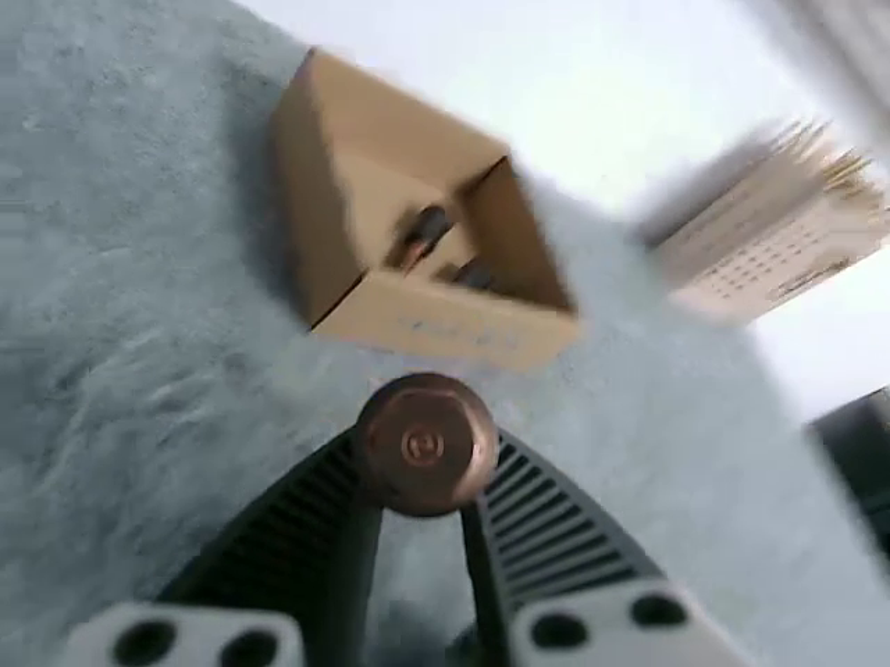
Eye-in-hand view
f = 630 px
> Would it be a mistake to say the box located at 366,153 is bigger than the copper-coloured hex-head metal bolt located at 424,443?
No.
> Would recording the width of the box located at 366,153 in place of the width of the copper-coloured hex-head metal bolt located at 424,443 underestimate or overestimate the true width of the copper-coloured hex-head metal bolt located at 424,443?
Overestimate.
